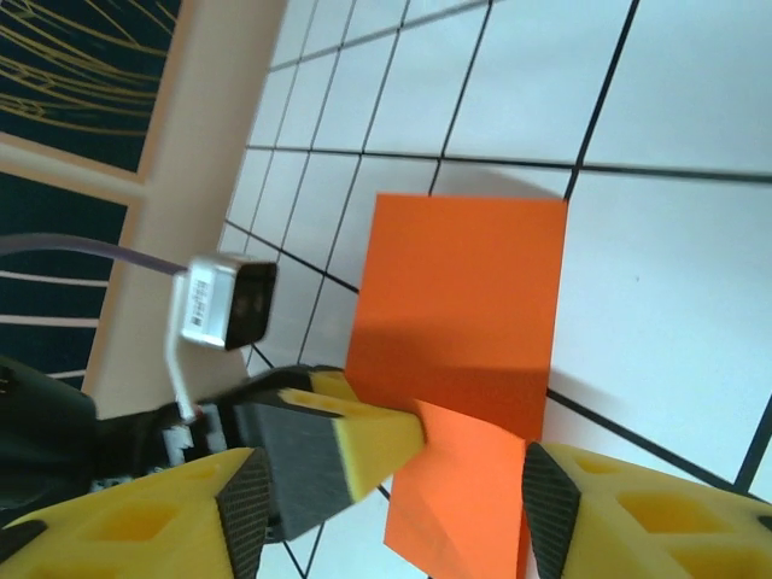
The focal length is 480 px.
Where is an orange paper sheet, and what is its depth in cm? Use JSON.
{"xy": [451, 346], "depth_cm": 22.0}
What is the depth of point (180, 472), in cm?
7.9
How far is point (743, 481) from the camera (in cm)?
14.9
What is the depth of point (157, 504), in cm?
7.1
